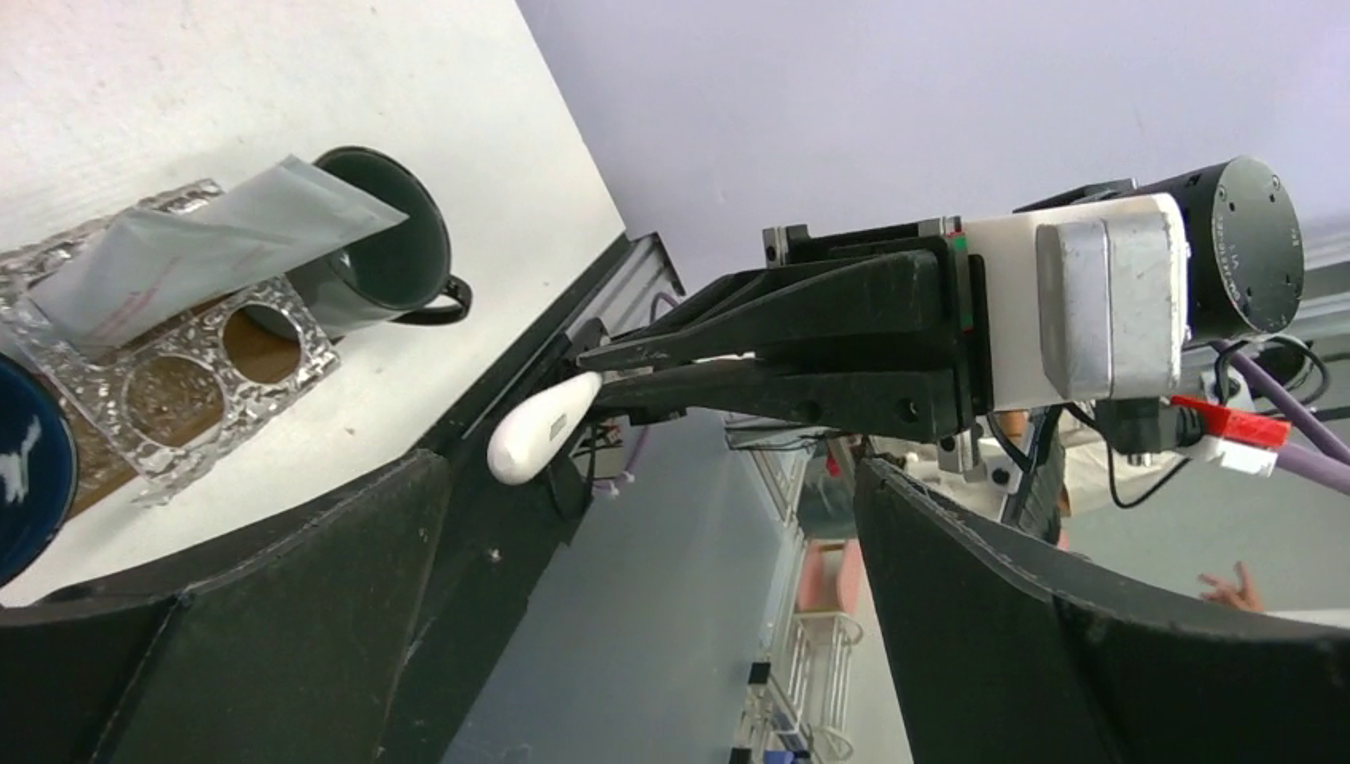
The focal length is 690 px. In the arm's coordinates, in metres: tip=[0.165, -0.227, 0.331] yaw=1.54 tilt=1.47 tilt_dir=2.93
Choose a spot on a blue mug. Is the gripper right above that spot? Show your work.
Blue mug: at (40, 462)
Going straight down, the gripper lands at: (15, 595)
Gap right in the picture ~ -0.040 m (as if seen from straight overhead; perspective puts the point's pixel right of the landing spot)
Gap up in the picture ~ 0.028 m
Picture right, in the arm's axes = (cos(yaw), sin(yaw)) = (cos(1.54), sin(1.54)) = (0.031, 1.000)
Picture up, in the arm's axes = (-sin(yaw), cos(yaw)) = (-1.000, 0.031)
Move = gap right * picture right + gap up * picture up = -0.040 * (0.031, 1.000) + 0.028 * (-1.000, 0.031) = (-0.029, -0.039) m
New position = tip + move = (0.165, -0.227) + (-0.029, -0.039) = (0.136, -0.266) m
Distance to move = sqrt((-0.029)**2 + (-0.039)**2) = 0.049 m
Lined up (within 0.02 m)? 0.049 >= 0.02, so no
